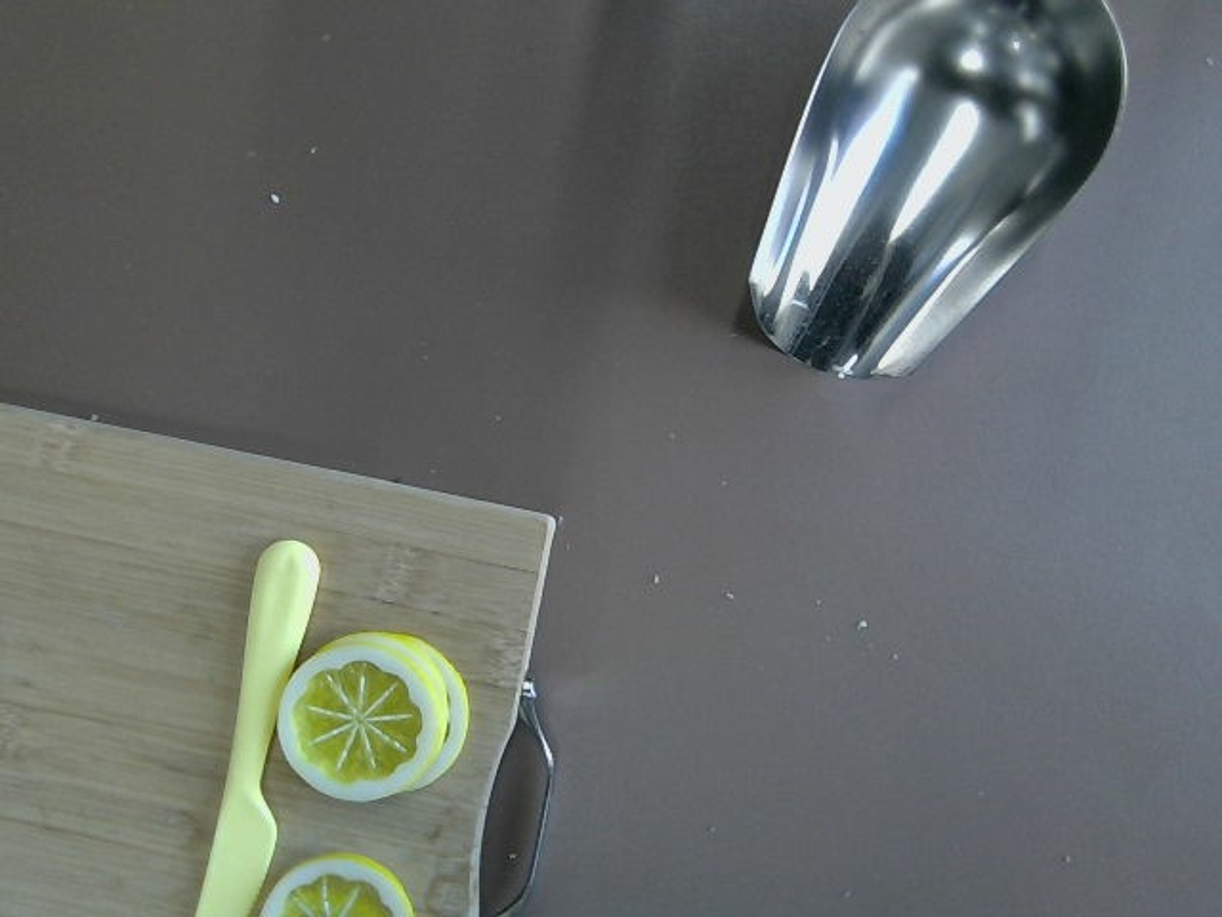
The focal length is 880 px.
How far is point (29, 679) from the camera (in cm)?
33.0
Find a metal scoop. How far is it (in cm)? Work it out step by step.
Pixel: (936, 172)
Endpoints: (801, 122), (1050, 219)
Span in pixels = sqrt((1050 - 801)^2 + (219 - 122)^2) = 267 px
Actual span: about 9.1 cm
Distance from the camera = focal length * actual span / span in pixels = 880 * 9.1 / 267 = 30.0 cm
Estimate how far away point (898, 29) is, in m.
0.297
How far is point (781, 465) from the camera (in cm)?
33.7
